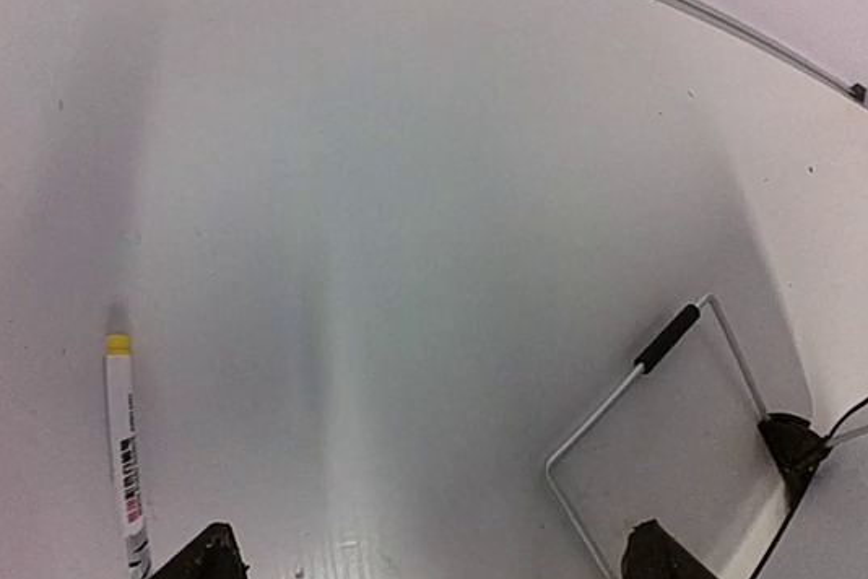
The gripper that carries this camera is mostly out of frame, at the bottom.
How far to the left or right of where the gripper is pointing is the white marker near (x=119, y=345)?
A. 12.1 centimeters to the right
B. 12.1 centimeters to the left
B
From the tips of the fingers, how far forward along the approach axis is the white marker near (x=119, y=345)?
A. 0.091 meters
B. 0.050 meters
A
